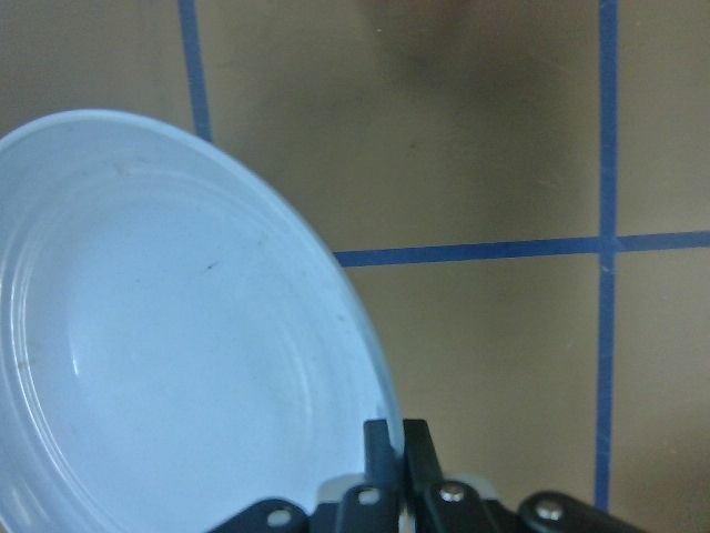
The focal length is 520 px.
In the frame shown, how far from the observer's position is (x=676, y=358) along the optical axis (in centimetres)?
32.2

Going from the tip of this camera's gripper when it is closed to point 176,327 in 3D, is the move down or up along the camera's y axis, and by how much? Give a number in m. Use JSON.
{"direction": "up", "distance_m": 0.034}

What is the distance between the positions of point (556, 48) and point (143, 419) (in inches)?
11.18

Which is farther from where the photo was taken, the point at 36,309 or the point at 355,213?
the point at 355,213

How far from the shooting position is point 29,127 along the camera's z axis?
0.537 feet

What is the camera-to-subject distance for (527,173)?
30.5 cm

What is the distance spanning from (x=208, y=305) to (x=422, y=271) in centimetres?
15.9

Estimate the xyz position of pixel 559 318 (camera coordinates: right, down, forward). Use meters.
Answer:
(0.126, 0.032, 0.321)

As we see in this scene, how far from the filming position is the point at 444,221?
12.33 inches

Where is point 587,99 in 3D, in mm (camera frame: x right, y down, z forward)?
(132, -96, 295)

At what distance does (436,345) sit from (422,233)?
0.239 ft

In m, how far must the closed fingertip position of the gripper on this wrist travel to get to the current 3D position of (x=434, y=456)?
0.03

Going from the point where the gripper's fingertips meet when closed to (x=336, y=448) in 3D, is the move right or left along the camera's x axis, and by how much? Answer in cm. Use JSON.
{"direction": "left", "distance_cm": 1.9}

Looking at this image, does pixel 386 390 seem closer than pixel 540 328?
Yes

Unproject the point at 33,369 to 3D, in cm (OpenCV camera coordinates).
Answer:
(-13.2, 4.2, 20.9)

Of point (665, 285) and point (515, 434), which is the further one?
point (515, 434)

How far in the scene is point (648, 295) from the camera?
0.32 meters

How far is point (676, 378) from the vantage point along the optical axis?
0.33 meters

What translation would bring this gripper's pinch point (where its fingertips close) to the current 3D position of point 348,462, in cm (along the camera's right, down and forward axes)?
(-1.5, 1.4, 2.9)

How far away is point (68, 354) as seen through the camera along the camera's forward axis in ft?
0.69

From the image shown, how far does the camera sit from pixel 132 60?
304 millimetres

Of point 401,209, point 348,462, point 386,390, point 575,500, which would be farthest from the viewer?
point 401,209

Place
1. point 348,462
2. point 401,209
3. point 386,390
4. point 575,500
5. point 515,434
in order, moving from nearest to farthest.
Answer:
point 575,500 < point 386,390 < point 348,462 < point 401,209 < point 515,434

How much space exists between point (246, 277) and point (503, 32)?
20.9 centimetres

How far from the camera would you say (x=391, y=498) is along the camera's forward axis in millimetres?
113

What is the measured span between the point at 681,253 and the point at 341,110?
8.70 inches

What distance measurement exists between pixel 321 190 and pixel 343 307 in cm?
14.9
